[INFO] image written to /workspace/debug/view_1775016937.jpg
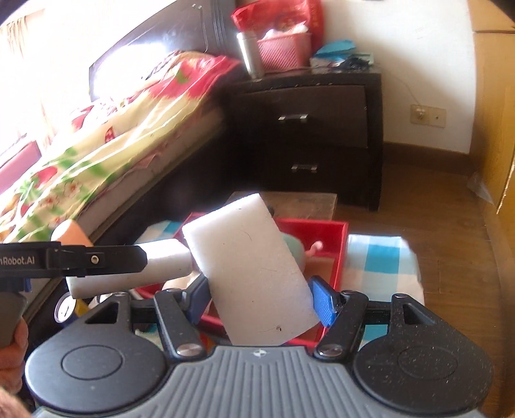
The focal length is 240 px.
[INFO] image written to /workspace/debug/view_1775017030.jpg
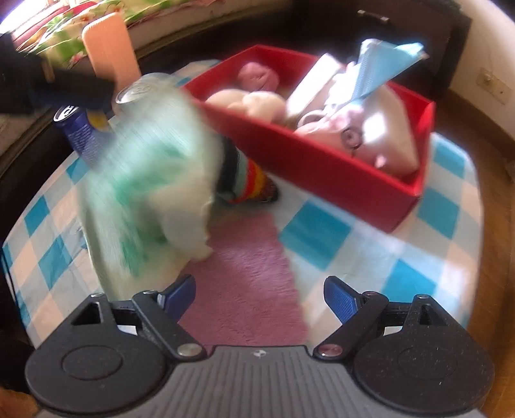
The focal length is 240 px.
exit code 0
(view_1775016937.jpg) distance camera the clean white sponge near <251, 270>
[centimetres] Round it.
It's roughly 13 cm from the lens.

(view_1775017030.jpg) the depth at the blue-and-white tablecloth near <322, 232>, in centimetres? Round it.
About 22 cm.

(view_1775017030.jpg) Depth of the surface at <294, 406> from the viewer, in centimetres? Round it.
Somewhere near 4 cm.

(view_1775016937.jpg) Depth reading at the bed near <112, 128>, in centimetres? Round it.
Its depth is about 65 cm.

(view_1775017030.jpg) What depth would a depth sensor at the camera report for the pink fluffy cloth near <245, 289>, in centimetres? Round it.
Maybe 20 cm.

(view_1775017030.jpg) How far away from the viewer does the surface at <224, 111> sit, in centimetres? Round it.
Depth: 21 cm.

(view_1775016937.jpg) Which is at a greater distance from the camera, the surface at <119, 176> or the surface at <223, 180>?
Probably the surface at <223, 180>.

